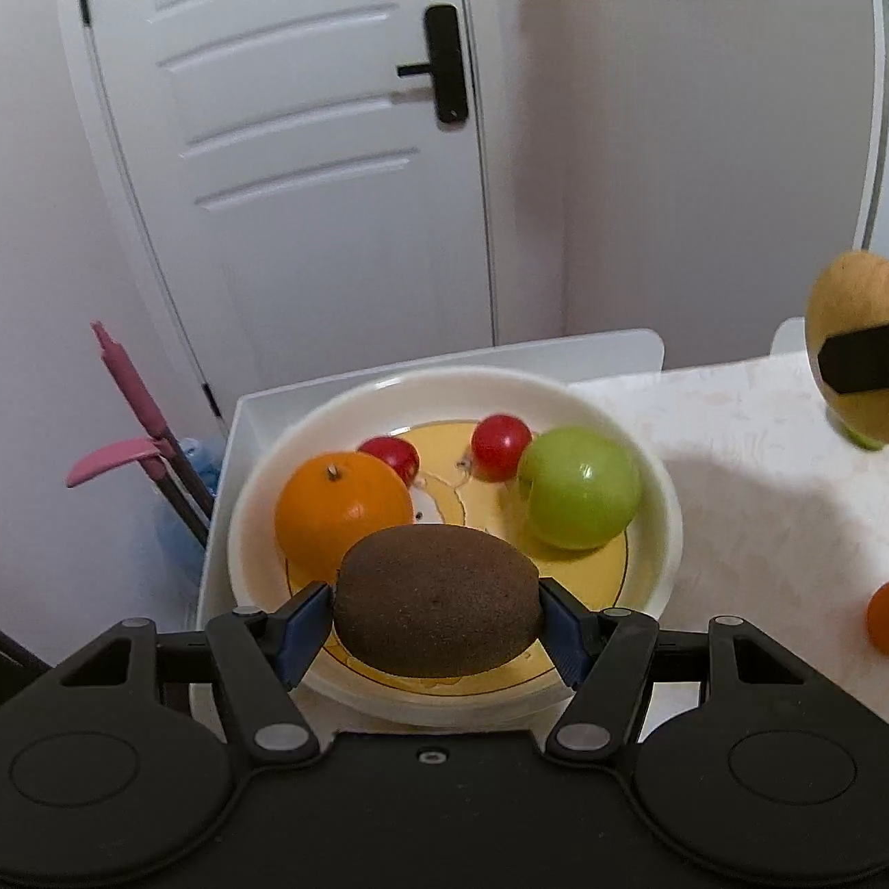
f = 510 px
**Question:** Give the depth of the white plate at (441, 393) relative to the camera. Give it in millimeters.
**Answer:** roughly 289 mm

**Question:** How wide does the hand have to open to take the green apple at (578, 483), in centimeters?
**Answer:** roughly 5.3 cm

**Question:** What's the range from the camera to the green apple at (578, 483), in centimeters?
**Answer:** roughly 19.4 cm

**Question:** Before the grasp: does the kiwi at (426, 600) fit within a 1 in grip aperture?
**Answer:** no

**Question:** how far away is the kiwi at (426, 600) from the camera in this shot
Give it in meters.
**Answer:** roughly 0.125 m

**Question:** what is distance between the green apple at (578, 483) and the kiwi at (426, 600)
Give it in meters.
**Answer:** roughly 0.094 m

